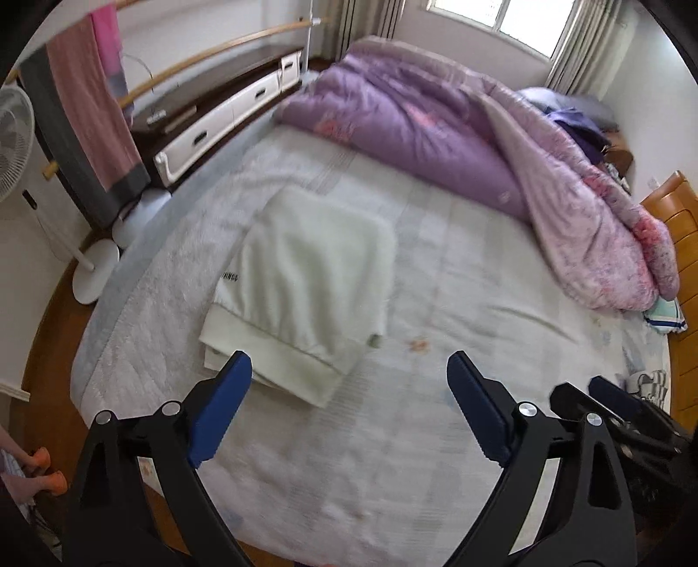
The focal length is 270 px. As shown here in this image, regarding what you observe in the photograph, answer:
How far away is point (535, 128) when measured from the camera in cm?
75.1

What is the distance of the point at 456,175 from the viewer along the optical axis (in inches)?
24.11

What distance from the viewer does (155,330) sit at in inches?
14.62

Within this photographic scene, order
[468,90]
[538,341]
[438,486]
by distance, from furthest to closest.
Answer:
[468,90], [538,341], [438,486]

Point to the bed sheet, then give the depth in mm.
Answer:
(458, 279), 520 mm

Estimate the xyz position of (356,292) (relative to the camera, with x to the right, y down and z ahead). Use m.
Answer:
(0.010, 0.016, 0.393)

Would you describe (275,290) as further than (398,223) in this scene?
No

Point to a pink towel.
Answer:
(87,104)

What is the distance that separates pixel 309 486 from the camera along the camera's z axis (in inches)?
12.36

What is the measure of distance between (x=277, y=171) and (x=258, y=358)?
43.2 cm

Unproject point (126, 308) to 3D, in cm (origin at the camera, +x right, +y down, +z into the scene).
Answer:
(-42.5, 5.1, 37.6)

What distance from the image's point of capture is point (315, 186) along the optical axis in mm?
571

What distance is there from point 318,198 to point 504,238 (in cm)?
47.8

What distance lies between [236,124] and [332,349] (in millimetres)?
1565

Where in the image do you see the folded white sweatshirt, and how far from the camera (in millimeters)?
[305, 279], 386 millimeters

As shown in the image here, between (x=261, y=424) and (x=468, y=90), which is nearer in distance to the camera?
(x=261, y=424)

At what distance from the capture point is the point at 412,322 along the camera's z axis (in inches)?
18.23

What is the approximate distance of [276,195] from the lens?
44.7 centimetres

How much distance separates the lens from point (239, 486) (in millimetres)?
294

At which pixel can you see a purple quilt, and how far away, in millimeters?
[436, 127], 653 millimeters

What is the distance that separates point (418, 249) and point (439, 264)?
52 millimetres
